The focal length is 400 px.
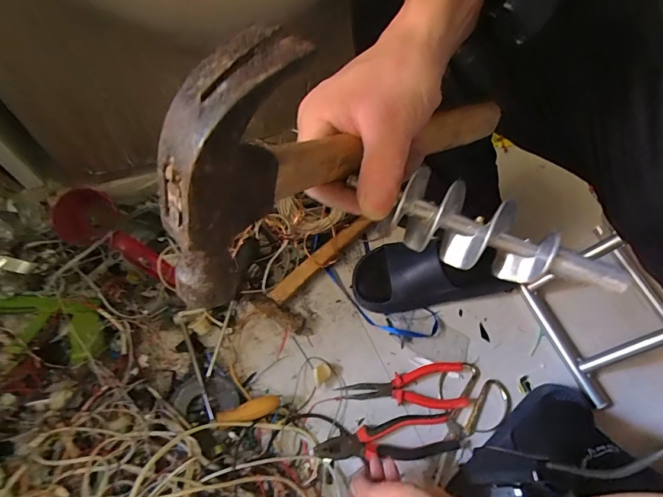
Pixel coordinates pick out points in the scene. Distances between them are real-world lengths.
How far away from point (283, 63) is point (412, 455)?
552mm

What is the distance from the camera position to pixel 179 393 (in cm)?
57.0

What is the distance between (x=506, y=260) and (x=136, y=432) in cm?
51.8

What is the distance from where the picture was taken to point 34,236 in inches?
24.76

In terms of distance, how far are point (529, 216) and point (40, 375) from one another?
33.48 inches

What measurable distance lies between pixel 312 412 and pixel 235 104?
0.51 m

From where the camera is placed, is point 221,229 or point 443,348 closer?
point 221,229

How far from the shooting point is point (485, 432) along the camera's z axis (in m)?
0.58

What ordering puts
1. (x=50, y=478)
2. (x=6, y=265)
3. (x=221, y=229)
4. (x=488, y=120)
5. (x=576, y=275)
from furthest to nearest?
1. (x=6, y=265)
2. (x=50, y=478)
3. (x=488, y=120)
4. (x=576, y=275)
5. (x=221, y=229)

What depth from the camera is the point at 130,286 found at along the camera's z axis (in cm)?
62.3

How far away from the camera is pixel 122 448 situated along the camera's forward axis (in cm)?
51.7

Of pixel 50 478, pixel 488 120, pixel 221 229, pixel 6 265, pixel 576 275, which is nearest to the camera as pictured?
pixel 221 229

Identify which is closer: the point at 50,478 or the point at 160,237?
the point at 50,478

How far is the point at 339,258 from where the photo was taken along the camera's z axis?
2.198ft

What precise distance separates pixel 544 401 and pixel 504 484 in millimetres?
293

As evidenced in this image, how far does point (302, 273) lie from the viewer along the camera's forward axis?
25.73 inches

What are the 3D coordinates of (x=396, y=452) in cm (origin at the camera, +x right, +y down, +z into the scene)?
(9.0, 28.2, 55.8)

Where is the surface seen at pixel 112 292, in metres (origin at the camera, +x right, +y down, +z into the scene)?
(-0.329, 0.066, 0.607)

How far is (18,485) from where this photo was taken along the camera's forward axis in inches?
19.24

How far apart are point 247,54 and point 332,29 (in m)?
0.42

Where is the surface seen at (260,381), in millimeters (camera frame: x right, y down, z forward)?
(-104, 196, 595)

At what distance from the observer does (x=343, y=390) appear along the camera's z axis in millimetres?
597

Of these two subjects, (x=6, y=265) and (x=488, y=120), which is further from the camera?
(x=6, y=265)
